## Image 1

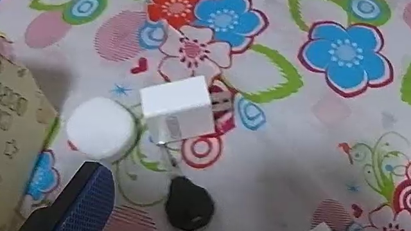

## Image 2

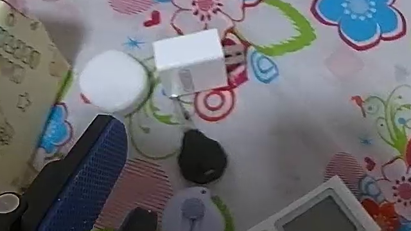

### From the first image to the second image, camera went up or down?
down

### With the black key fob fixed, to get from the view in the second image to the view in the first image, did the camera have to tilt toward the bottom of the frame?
no

